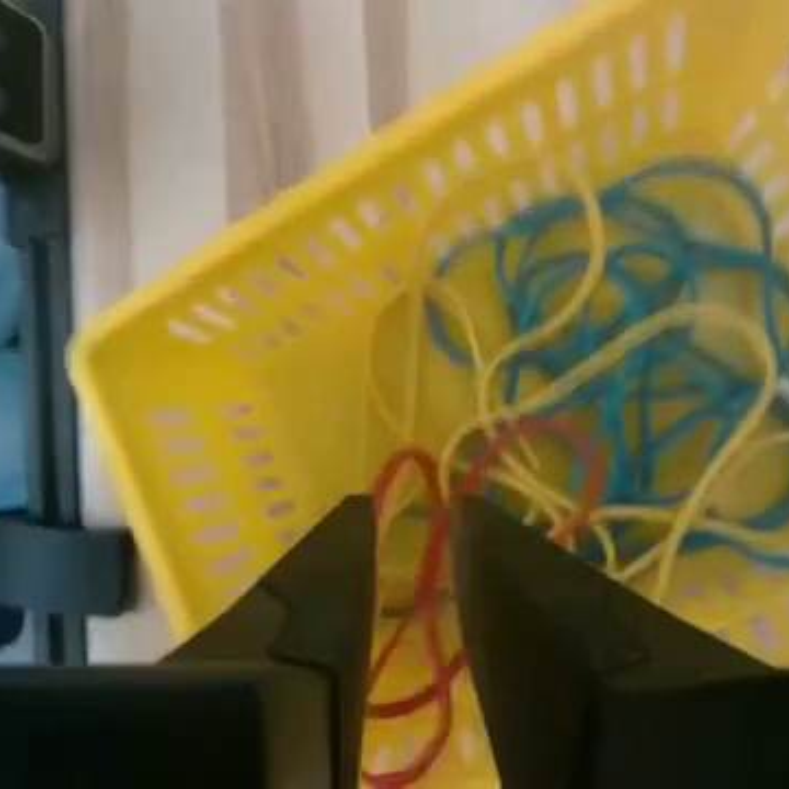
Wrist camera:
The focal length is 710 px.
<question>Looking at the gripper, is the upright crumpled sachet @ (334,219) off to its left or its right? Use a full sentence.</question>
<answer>No upright crumpled sachet in view, so I can't say.</answer>
